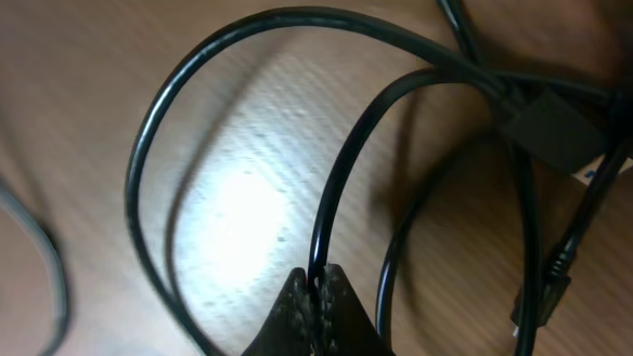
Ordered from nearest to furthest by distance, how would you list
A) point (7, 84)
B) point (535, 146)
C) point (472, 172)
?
point (535, 146)
point (472, 172)
point (7, 84)

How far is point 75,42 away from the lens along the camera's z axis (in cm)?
12.5

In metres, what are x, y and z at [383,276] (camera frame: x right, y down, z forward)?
(0.023, 0.034, 0.121)

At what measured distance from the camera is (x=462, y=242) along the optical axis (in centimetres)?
11.9

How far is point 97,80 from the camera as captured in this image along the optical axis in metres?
0.127

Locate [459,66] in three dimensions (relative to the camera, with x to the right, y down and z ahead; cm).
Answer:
(3.6, -2.8, 8.8)

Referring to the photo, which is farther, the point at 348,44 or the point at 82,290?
the point at 82,290

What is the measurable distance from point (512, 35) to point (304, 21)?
0.059 m

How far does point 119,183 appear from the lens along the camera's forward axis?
138 mm

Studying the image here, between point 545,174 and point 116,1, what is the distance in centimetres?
15.1

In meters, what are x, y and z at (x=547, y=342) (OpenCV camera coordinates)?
(0.081, 0.058, 0.124)

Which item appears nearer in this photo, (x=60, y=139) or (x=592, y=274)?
(x=592, y=274)

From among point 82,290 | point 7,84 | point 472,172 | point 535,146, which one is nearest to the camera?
point 535,146

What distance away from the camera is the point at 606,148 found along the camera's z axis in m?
0.092

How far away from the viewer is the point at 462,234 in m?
0.119

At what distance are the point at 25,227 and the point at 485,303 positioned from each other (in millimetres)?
193

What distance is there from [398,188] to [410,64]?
4.0 cm

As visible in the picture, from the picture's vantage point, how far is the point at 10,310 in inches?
6.66

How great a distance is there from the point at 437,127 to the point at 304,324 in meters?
0.072

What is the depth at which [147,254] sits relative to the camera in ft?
0.466

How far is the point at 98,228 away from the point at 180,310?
0.049 metres

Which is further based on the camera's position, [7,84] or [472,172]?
[7,84]

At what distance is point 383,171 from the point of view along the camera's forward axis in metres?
0.118
